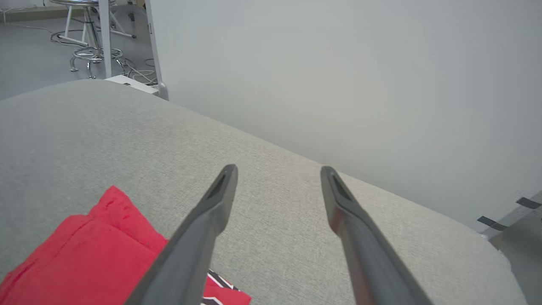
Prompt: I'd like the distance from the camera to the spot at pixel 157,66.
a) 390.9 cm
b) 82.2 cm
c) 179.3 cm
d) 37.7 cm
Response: b

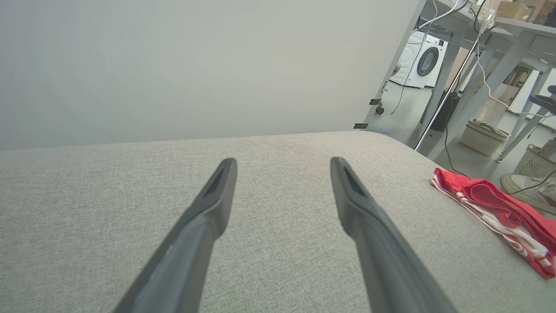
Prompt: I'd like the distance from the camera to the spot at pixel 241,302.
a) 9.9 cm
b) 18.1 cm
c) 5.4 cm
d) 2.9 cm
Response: b

